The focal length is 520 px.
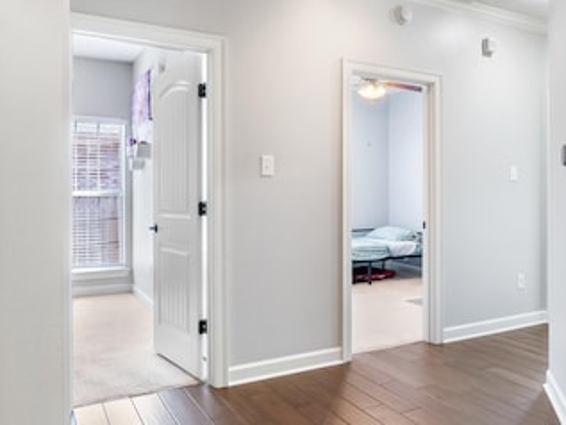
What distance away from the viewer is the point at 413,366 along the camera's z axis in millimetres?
3416

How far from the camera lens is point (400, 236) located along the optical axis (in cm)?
713

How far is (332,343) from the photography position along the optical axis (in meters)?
3.50

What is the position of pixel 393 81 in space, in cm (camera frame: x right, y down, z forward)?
(84, -98, 378)

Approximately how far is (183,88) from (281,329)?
1688mm

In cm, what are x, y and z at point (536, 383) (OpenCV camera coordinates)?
(155, 103, 307)

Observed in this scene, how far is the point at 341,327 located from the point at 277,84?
5.45ft

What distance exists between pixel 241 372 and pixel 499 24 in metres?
3.36

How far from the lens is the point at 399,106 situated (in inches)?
319

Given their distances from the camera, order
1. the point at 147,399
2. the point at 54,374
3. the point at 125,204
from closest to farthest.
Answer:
the point at 54,374, the point at 147,399, the point at 125,204

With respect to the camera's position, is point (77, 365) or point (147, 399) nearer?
point (147, 399)

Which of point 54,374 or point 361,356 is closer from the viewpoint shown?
point 54,374

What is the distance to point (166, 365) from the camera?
11.9 feet

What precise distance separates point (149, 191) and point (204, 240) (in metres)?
2.62

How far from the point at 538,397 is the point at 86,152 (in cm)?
527

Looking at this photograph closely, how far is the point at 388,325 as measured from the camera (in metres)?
4.49

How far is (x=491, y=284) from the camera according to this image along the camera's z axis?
414 cm

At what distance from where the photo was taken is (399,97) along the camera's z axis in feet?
26.3

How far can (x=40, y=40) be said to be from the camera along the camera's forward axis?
1527 millimetres

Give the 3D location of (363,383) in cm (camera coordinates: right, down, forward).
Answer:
(50, 103, 315)

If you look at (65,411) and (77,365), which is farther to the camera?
(77,365)

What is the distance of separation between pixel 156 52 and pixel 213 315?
7.65 ft

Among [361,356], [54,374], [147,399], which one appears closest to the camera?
[54,374]
